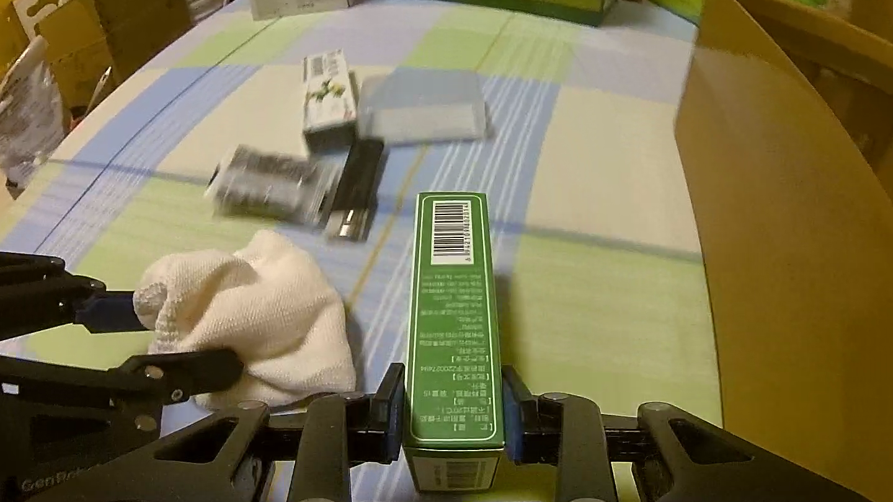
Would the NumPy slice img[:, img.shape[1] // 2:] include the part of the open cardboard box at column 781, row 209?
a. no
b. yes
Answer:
b
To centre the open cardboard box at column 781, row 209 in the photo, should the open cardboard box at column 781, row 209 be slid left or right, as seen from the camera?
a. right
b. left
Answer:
b
